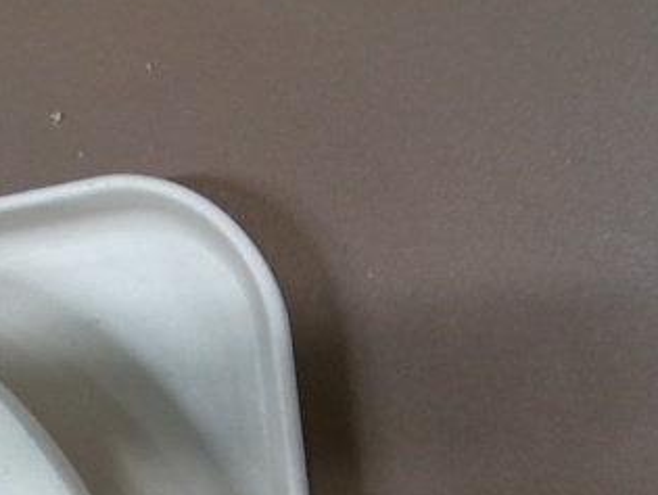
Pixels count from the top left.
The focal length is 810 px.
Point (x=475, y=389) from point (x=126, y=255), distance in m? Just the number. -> 0.075
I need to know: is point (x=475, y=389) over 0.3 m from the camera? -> No.
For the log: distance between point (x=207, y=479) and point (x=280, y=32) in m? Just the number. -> 0.092
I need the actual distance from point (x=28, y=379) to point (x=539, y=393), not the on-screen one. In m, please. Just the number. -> 0.104
